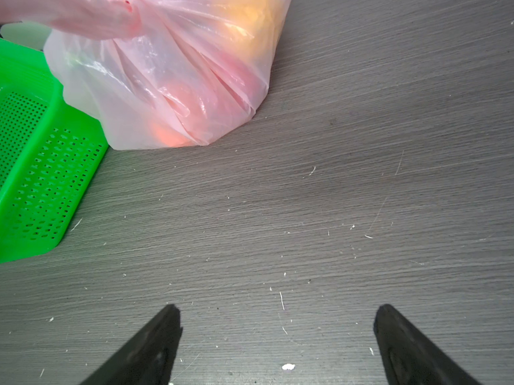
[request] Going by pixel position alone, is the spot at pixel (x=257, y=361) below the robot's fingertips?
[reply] yes
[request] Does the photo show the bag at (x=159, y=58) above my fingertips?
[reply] yes
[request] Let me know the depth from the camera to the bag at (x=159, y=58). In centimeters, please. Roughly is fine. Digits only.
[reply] 20
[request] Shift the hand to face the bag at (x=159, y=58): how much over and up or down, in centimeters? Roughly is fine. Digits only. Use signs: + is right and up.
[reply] [-11, 9]
